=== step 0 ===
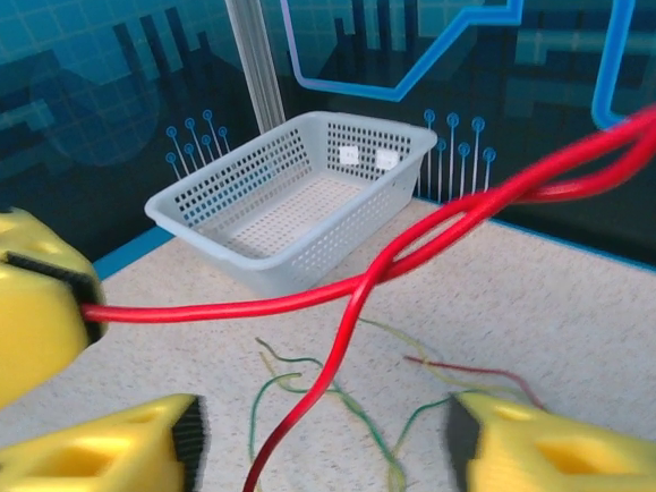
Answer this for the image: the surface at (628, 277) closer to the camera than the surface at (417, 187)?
yes

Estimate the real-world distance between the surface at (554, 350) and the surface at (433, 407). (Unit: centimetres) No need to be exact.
approximately 14 cm

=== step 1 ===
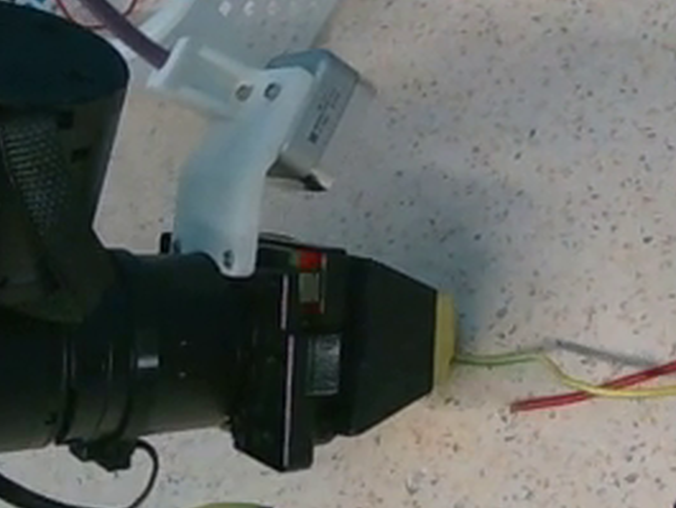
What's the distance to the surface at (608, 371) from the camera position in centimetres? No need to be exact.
approximately 35 cm

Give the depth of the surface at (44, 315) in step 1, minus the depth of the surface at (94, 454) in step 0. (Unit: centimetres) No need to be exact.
21 cm

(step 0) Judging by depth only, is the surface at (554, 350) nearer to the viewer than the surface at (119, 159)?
yes

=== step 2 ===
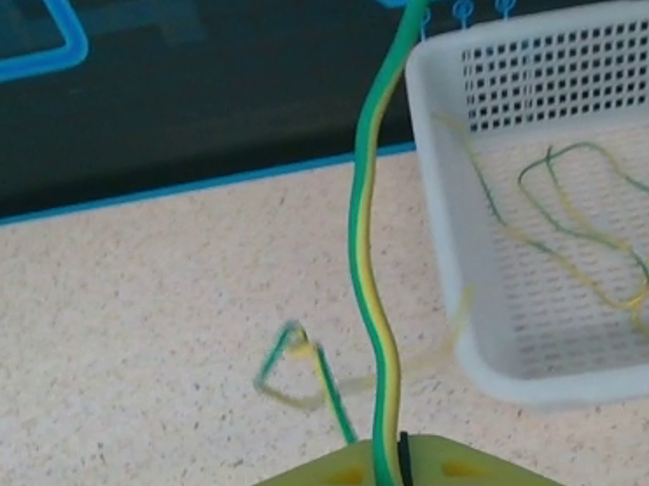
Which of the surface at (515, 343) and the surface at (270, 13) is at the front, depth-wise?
the surface at (515, 343)

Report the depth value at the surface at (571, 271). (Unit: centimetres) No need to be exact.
approximately 51 cm

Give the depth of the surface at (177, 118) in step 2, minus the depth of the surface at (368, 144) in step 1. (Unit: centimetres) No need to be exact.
17 cm

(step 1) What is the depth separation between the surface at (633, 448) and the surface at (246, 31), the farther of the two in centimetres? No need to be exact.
approximately 14 cm

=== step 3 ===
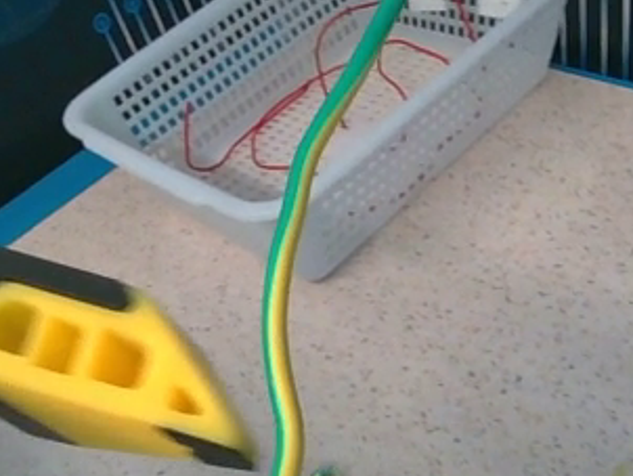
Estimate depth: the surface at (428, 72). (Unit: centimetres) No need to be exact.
approximately 71 cm

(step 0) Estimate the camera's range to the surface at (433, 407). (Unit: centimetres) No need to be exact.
approximately 41 cm

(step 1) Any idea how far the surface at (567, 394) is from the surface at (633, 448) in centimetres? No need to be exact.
approximately 3 cm

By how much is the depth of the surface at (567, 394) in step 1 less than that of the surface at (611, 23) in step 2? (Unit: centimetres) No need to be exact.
20 cm

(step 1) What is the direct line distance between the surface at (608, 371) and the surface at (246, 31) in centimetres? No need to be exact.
approximately 24 cm

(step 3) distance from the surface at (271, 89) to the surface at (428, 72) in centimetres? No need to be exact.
approximately 14 cm

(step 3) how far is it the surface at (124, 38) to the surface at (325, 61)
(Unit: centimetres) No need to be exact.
approximately 20 cm

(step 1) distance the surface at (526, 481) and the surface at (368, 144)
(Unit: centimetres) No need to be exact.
approximately 19 cm

